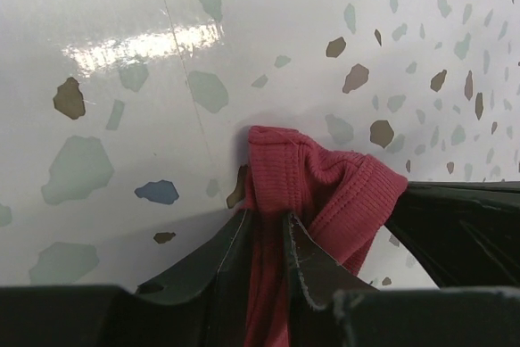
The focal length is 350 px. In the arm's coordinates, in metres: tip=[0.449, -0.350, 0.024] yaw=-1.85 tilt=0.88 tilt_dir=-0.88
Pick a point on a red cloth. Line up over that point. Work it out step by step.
Red cloth: pixel (342, 194)
Going straight down, the gripper lands at: (266, 216)
Offset right in the image ≈ 0.024 m
Offset up in the image ≈ 0.011 m
Image right, in the arm's axes = (cos(yaw), sin(yaw)) = (cos(-1.85), sin(-1.85)) = (-0.276, -0.961)
Image up, in the arm's axes = (-sin(yaw), cos(yaw)) = (0.961, -0.276)
Move = offset right · image right + offset up · image up = 0.024 · (-0.276, -0.961) + 0.011 · (0.961, -0.276) = (0.004, -0.026) m
Target = tip + move = (0.449, -0.350) + (0.004, -0.026) = (0.453, -0.376) m
Distance to move = √(0.004² + (-0.026)²) = 0.026 m
Already lined up (within 0.02 m)? 0.026 ≥ 0.02, so no
